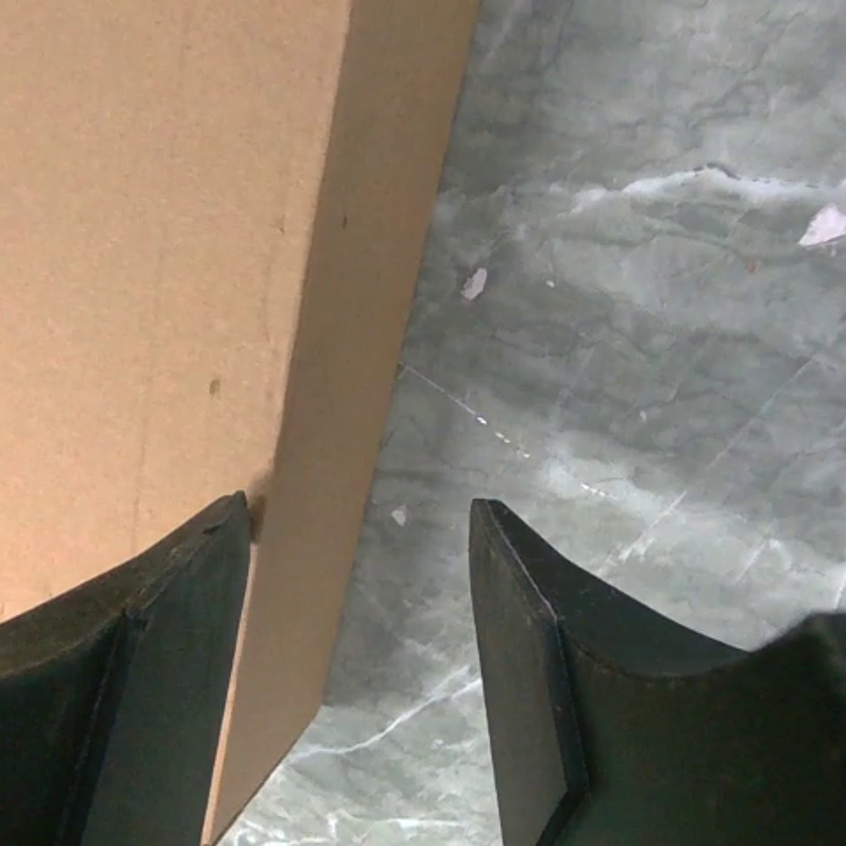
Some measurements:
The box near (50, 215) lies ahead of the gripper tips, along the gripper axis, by 47 millimetres.
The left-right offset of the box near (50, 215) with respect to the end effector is 62 millimetres left.
